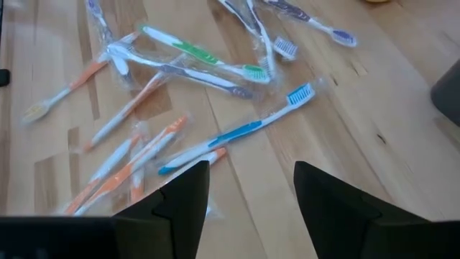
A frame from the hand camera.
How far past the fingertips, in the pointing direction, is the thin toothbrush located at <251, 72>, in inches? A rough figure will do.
Approx. 6 in.
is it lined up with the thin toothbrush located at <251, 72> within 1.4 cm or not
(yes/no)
No
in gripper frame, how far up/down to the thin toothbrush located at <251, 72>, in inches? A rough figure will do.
Up: 1 in.
